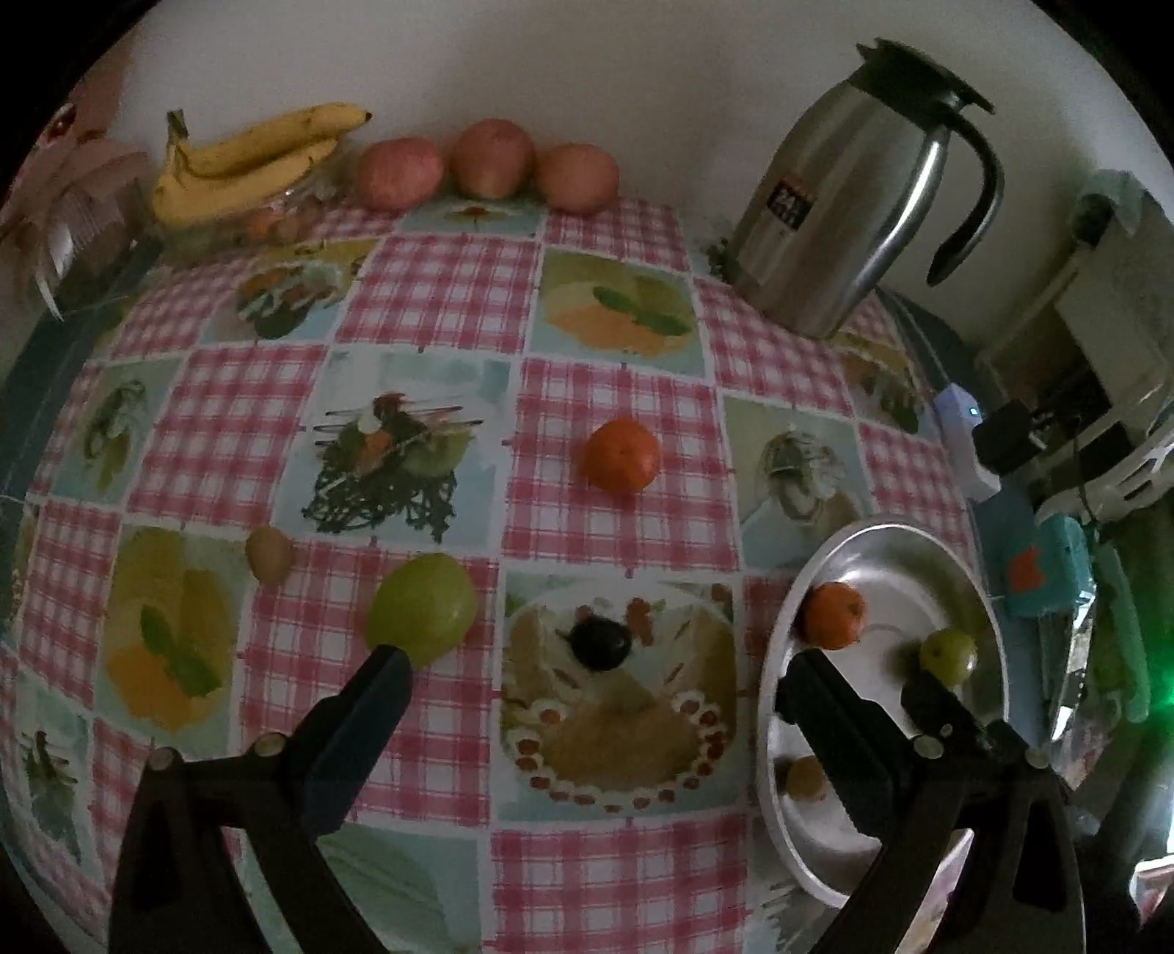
Tap the green fruit at column 422, row 621 on its side farthest from the dark plum. Does it scoot right or left as the camera sees it? Answer: Right.
Someone behind the camera is looking at the small brown fruit at column 268, row 553. Which way should they turn their head to see the dark plum, right or left? Answer: Right.
Coming at the green fruit at column 422, row 621 from the side opposite the orange at column 621, row 456: is that the right or left in the camera image? Answer: Left.
